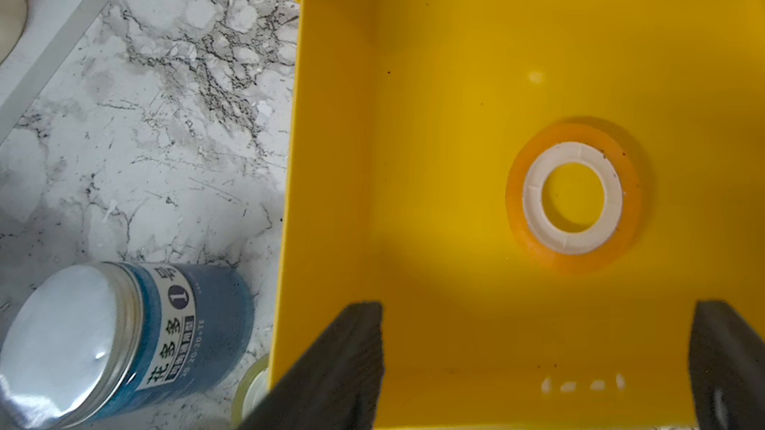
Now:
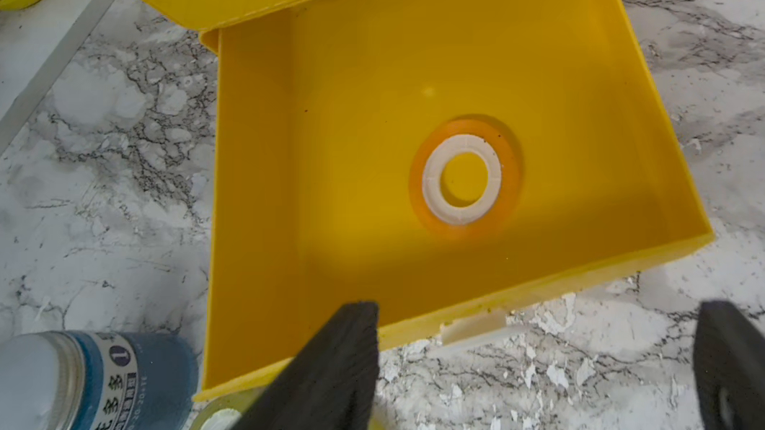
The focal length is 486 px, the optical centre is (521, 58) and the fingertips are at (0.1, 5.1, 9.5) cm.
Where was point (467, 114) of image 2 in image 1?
[588, 117]
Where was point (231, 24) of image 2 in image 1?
out of view
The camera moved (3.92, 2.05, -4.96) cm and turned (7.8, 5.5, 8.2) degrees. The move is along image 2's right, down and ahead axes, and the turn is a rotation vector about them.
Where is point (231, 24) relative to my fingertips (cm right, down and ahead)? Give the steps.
Match in image 1: out of view, so can't triangulate
Depth by eye ≈ 23.3 cm
Right of the camera = (x - centre x) · depth / focal length = (231 - 521) · 23.3 / 486 = -13.9 cm
Down from the camera = (y - centre y) · depth / focal length = (24 - 58) · 23.3 / 486 = -1.6 cm
Offset = (right, down, depth) - fingertips = (-13.9, -1.6, 23.3) - (0.1, 5.1, 9.5) = (-14.0, -6.7, 13.8) cm
Would closing now pinch that exact spot? no
